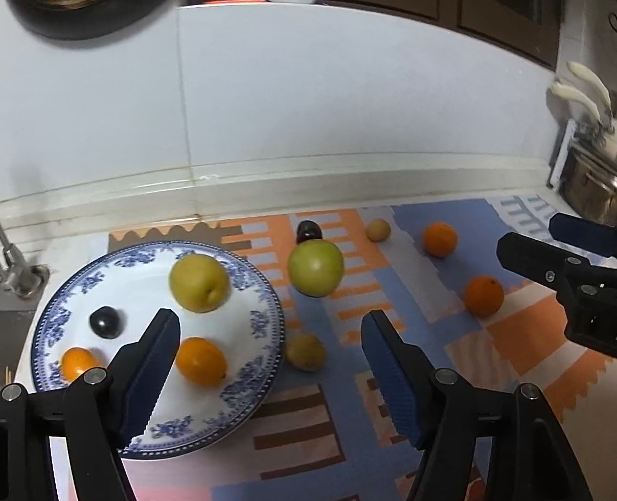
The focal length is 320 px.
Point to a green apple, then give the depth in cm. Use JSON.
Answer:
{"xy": [315, 268], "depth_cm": 25.5}

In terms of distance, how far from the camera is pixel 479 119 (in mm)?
410

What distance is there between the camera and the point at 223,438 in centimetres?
17.2

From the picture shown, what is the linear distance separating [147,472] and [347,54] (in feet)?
1.374

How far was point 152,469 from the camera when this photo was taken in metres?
0.144

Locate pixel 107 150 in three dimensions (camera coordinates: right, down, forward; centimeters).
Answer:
(-22.2, -11.1, 28.6)

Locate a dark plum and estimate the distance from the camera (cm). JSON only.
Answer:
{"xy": [105, 322], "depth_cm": 20.4}

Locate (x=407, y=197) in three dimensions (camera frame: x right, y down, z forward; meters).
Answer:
(0.144, -0.075, 0.434)

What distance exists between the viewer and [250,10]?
243mm

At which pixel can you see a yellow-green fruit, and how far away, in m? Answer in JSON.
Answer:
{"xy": [199, 283], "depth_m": 0.225}

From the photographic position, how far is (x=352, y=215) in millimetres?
376

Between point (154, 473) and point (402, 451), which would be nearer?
point (154, 473)

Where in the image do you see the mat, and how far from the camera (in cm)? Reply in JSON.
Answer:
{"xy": [376, 473], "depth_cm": 16.0}

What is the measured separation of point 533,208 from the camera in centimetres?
45.0

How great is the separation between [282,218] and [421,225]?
17.4cm

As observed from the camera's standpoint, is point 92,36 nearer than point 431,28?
Yes

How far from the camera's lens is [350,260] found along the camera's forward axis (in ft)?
1.046

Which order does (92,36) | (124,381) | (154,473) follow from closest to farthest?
(124,381) → (154,473) → (92,36)

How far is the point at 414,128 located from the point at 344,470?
39.6 centimetres

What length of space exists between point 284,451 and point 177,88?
1.099ft

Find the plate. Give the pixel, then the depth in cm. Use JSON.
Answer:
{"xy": [258, 324], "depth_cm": 23.8}

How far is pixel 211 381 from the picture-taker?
0.188 m

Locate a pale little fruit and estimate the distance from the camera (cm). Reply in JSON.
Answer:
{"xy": [378, 230], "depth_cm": 33.8}
